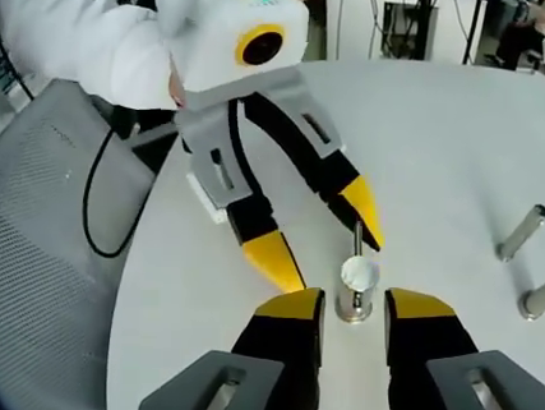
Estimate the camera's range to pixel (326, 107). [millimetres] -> Approximately 327 millimetres.
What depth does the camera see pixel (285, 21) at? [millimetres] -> Approximately 107 millimetres.
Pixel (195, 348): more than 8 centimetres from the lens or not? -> Yes.
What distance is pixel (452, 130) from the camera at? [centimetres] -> Approximately 26.3 centimetres.
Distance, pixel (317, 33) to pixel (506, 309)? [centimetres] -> Approximately 318.3 centimetres.
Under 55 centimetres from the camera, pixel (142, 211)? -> Yes.
